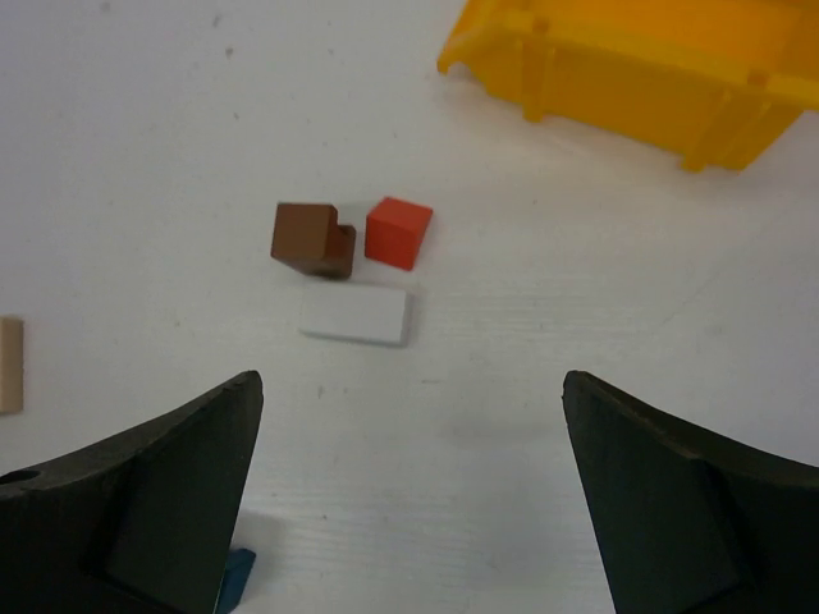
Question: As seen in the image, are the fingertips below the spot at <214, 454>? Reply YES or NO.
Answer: NO.

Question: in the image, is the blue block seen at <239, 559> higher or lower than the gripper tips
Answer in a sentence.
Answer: In the image, the blue block seen at <239, 559> appears lower than the gripper tips.

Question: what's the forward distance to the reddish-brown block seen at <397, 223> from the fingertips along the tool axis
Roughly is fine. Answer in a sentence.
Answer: Measured along the approach axis, the fingertips are short of the reddish-brown block seen at <397, 223> by 13 centimetres.

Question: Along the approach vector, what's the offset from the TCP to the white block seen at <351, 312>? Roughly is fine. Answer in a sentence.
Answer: Counting only the direction the gripper points, the white block seen at <351, 312> is ahead of the jaw tips by 10 centimetres.

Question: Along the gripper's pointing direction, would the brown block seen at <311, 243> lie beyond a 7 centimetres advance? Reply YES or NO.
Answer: YES.

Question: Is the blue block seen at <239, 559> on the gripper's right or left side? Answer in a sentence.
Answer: Measured against the claw, the blue block seen at <239, 559> lies left.

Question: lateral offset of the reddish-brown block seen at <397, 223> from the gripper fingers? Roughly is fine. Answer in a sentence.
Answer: For the fingers to line up with the reddish-brown block seen at <397, 223>, the hand should shift 1 centimetre to the left.

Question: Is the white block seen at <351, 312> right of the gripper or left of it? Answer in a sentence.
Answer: The white block seen at <351, 312> lies to the gripper's left.

